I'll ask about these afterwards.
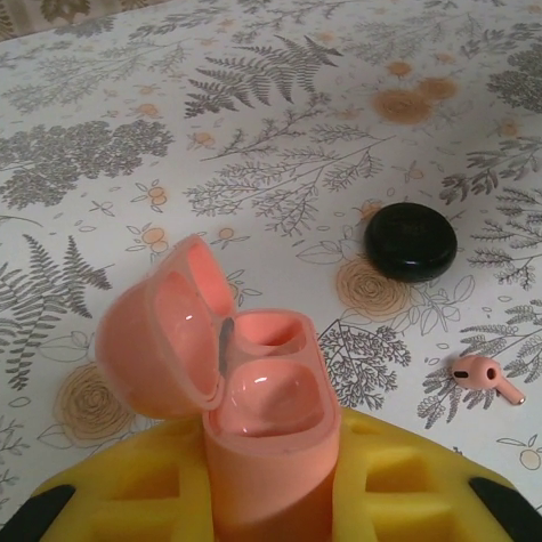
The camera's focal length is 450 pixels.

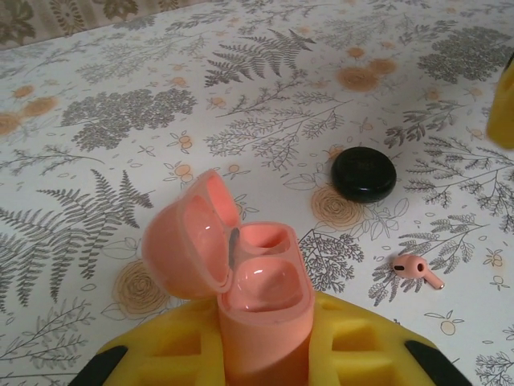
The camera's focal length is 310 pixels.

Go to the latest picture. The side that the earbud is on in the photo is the right.
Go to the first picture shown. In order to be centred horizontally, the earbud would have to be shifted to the left.
